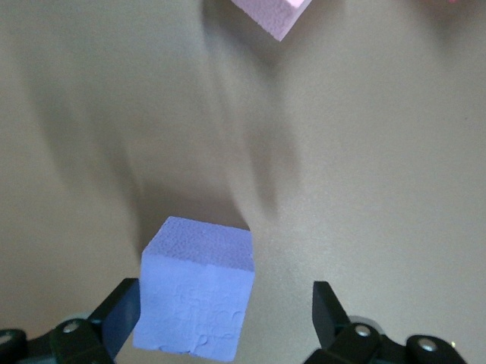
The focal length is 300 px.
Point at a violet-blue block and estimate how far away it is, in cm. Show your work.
Pixel: (198, 265)
Edges: (139, 280), (249, 296)
Size in pixels = √((249 - 139)² + (296 - 280)²) = 111 px
Real size ≈ 5.8 cm
Depth = focal length × real size / size in pixels = 300 × 5.8 / 111 = 15.7 cm
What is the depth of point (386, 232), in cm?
21.1
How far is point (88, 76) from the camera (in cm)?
18.5
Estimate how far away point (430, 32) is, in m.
0.181
